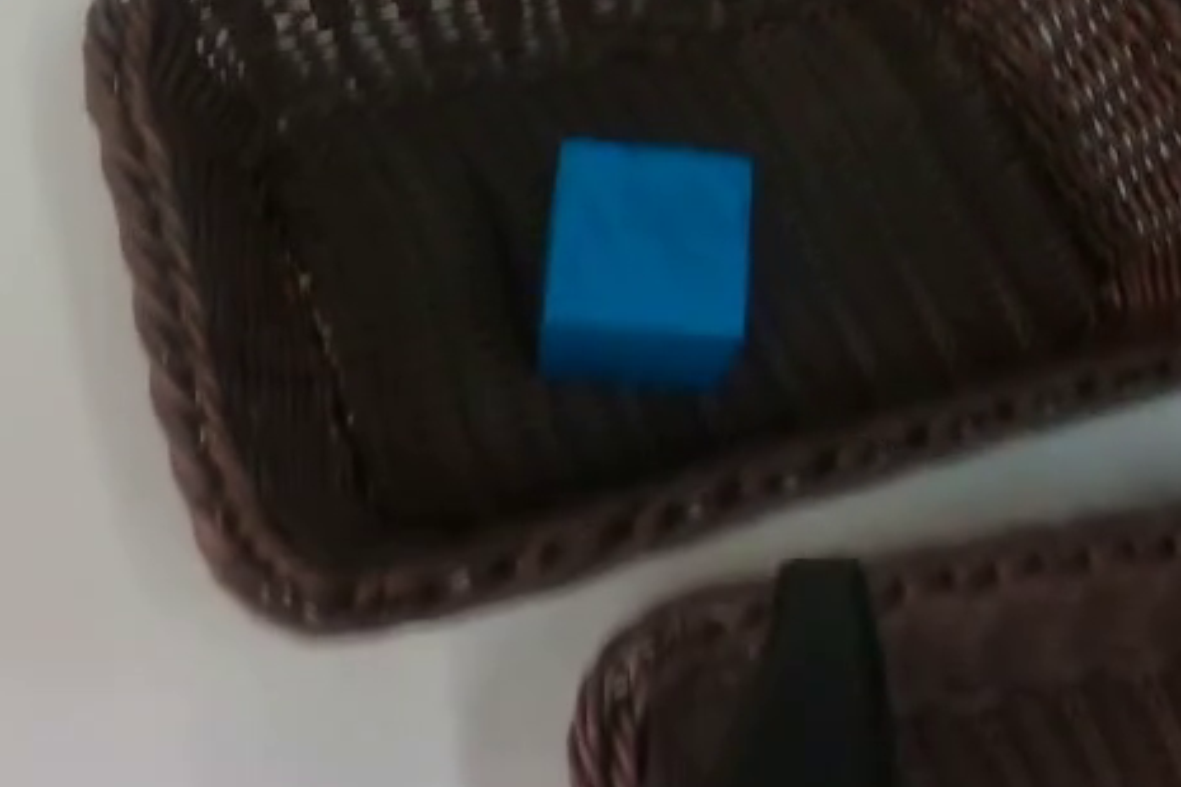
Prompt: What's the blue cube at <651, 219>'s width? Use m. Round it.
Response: 0.05 meters

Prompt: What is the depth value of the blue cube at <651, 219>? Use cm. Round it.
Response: About 39 centimeters.

